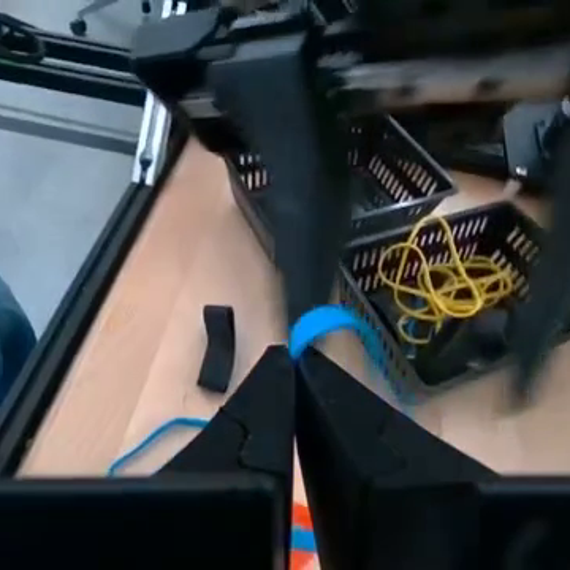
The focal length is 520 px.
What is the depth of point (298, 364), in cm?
9.5
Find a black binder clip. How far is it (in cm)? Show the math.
Position in the image: (216, 345)
Endpoints: (213, 392), (221, 306)
Size in the image = √((221 - 213)² + (392 - 306)²) = 86 px
Real size ≈ 5.4 cm
Depth = focal length · real size / size in the image = 520 · 5.4 / 86 = 32.7 cm
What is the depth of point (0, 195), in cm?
157.3
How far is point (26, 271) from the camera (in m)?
1.390
